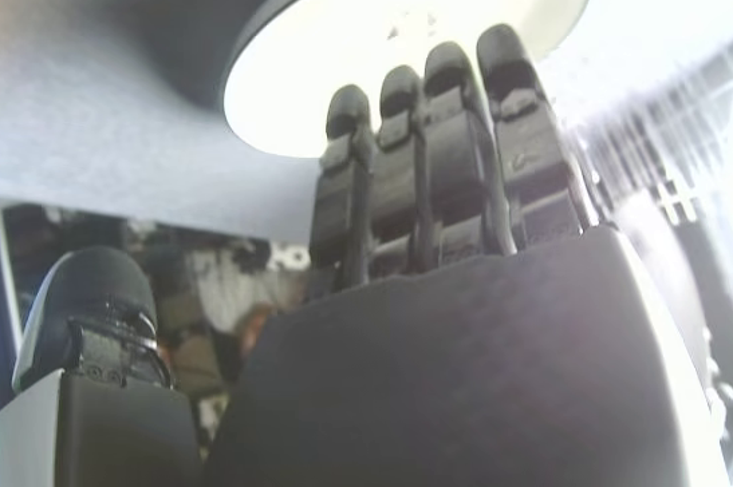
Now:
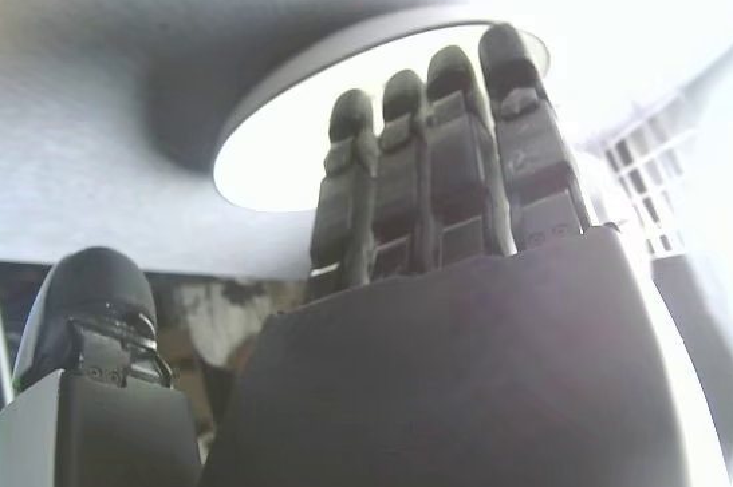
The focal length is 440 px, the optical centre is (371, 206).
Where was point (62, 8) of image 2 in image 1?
out of view
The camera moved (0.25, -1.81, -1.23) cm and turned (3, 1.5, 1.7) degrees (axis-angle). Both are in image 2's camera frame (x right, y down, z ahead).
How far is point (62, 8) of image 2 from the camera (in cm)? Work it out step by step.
Match in image 1: out of view, so can't triangulate
Depth ≈ 13.6 cm
